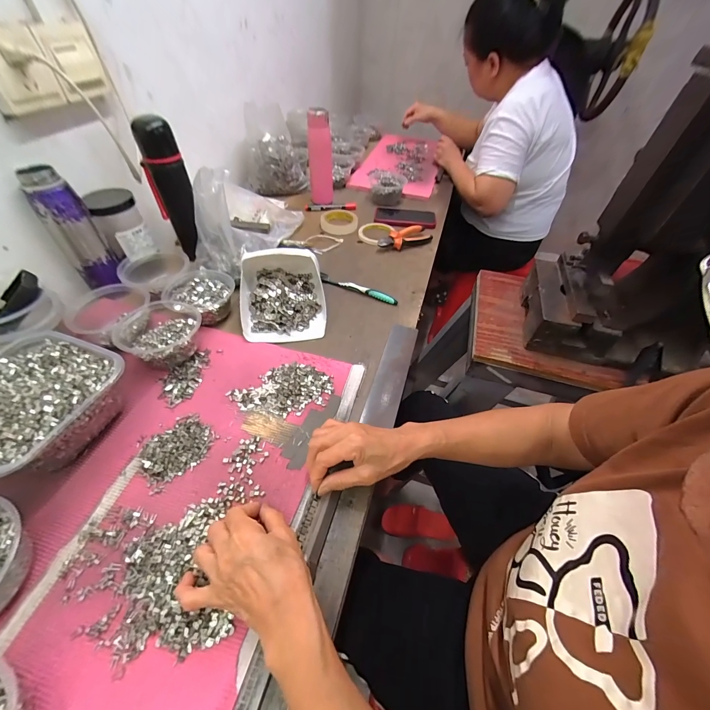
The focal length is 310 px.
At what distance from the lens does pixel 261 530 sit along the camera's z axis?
294 millimetres

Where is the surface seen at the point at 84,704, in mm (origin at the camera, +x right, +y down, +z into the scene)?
(-228, 295, 261)

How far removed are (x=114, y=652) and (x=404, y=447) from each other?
0.329 m

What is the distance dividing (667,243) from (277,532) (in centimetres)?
63.6

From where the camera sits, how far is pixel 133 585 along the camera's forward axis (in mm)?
309

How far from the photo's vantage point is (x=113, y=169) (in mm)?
584

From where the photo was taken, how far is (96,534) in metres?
0.340

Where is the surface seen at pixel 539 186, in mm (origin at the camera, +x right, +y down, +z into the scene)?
(562, -514, 941)

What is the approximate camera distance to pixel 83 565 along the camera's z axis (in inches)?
12.62

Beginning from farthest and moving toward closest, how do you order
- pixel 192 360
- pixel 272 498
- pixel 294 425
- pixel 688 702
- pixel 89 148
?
1. pixel 89 148
2. pixel 192 360
3. pixel 294 425
4. pixel 272 498
5. pixel 688 702

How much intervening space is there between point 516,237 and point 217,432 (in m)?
1.118

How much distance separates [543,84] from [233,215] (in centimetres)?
97.7

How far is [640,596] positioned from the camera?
0.212 metres

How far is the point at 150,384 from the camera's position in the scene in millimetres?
466

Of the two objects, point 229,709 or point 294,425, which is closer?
point 229,709

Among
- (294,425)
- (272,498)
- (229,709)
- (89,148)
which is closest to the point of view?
(229,709)

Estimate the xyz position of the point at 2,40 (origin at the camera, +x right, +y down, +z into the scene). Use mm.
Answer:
(-470, -419, 412)

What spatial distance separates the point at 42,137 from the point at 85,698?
2.382 feet

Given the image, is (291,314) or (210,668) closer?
(210,668)

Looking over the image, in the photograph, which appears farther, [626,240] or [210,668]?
[626,240]

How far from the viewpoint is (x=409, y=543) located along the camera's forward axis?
948 mm

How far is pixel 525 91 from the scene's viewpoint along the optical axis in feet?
2.924

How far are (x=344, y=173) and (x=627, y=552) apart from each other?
1042 millimetres
